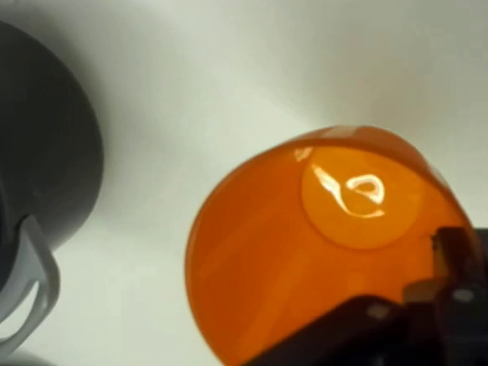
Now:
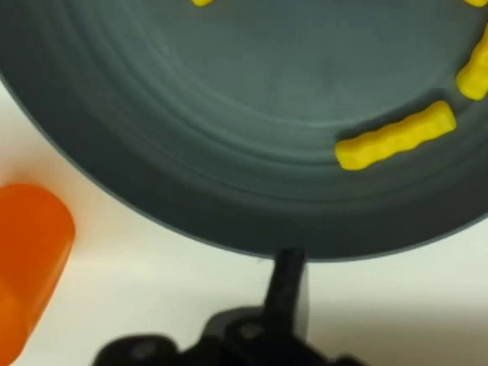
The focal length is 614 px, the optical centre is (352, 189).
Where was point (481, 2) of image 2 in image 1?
out of view
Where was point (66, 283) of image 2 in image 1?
hidden
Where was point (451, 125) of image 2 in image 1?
out of view
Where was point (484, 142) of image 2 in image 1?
out of view
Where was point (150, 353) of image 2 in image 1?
on the gripper
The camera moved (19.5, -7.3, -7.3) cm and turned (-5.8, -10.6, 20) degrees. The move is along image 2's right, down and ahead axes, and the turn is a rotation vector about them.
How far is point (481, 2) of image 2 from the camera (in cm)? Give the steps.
Same point in image 1: out of view, so can't triangulate
Depth by eye ≈ 24.9 cm
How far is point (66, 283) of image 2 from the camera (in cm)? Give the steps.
Same point in image 1: hidden, so can't triangulate
Depth by eye ≈ 35.4 cm
